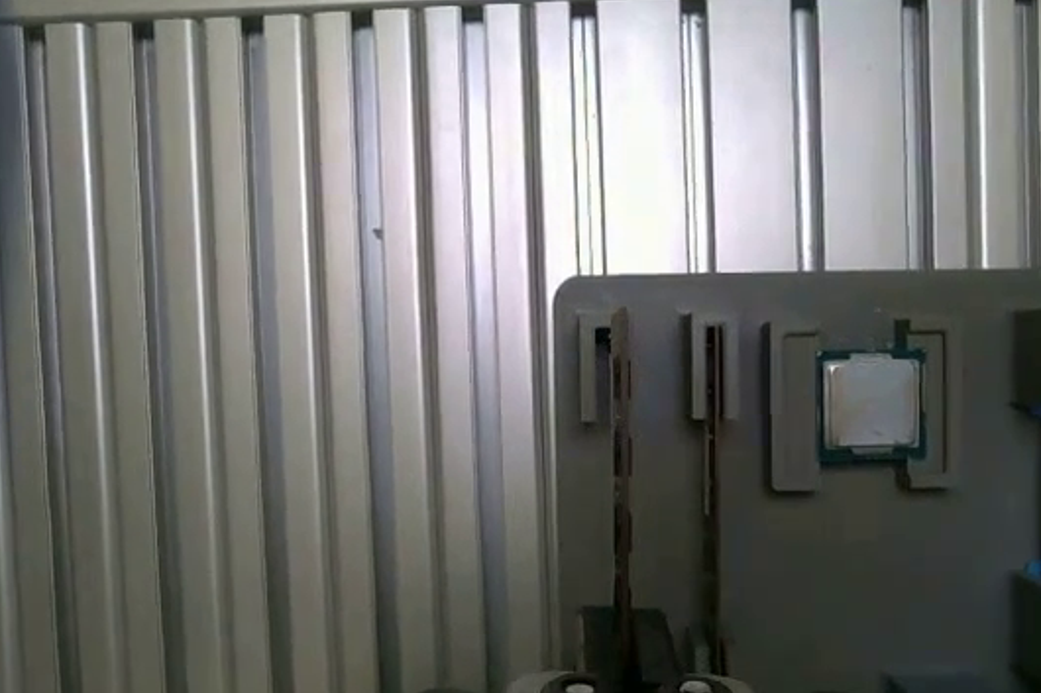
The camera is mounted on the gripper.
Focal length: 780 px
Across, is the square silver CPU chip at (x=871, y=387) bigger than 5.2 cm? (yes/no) no
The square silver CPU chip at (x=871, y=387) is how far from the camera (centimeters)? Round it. approx. 26 cm
